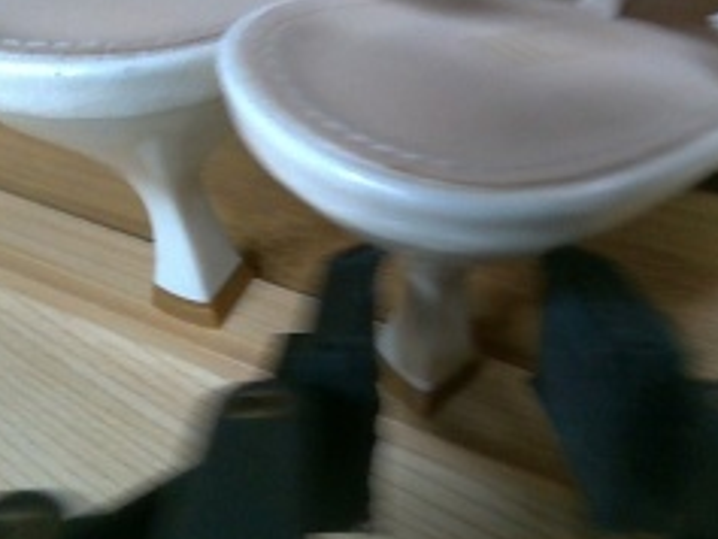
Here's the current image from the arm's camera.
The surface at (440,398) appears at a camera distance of 12 cm.
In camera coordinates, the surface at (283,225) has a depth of 16 cm.
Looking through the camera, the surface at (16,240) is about 16 cm away.
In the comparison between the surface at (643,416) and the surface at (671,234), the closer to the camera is the surface at (643,416).
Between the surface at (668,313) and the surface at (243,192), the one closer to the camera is the surface at (668,313).
